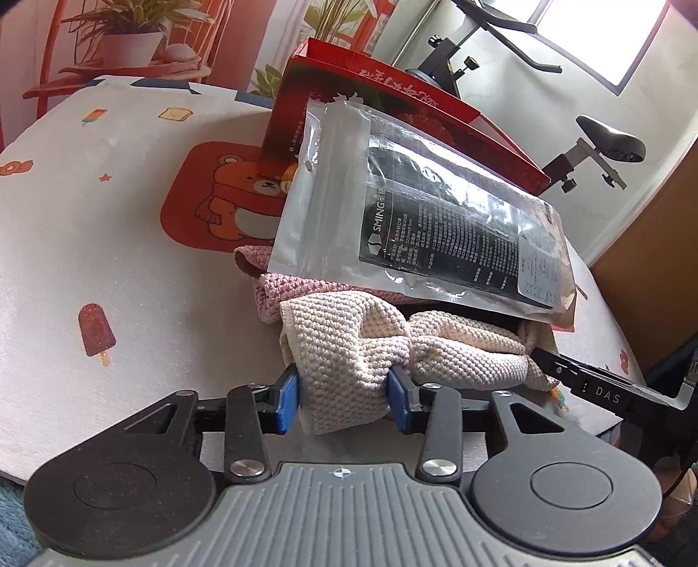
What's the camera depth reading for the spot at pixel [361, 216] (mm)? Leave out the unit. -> 198
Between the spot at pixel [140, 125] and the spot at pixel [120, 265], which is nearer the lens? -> spot at pixel [120, 265]
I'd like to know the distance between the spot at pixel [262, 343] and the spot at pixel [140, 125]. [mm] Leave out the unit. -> 318
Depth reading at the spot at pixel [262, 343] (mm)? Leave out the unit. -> 201
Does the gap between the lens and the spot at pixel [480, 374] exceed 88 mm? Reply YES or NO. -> YES
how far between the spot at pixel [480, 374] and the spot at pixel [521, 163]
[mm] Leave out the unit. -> 246
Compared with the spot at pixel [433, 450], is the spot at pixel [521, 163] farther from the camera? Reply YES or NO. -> YES
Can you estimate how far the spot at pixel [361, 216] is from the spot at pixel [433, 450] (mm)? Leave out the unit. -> 157
